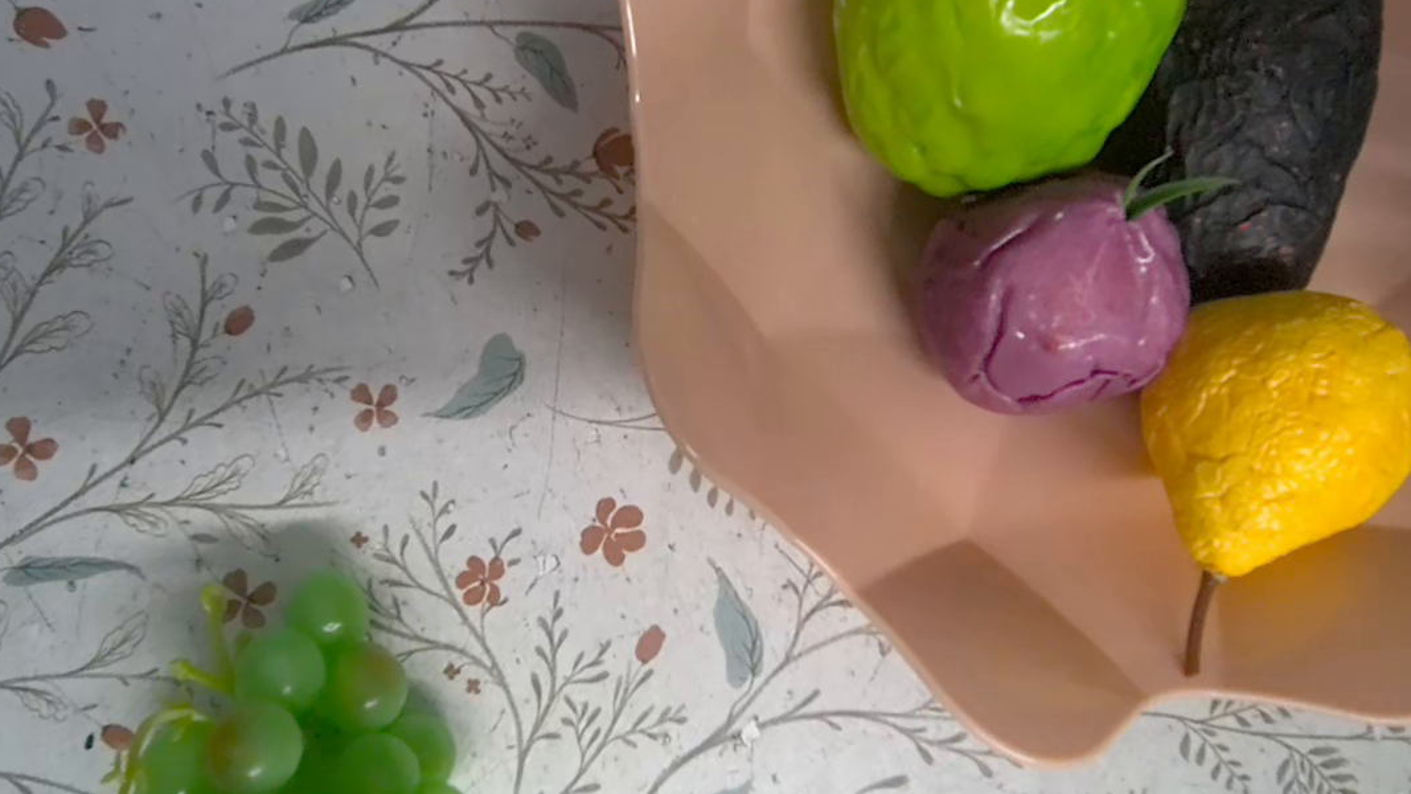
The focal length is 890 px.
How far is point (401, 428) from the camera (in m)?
0.227
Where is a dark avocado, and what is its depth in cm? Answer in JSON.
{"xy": [1256, 105], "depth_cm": 19.8}
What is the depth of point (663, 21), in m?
0.183
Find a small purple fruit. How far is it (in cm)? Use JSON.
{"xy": [1054, 286], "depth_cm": 19.2}
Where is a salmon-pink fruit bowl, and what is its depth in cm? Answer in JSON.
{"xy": [992, 529], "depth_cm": 22.0}
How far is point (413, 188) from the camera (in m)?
0.229
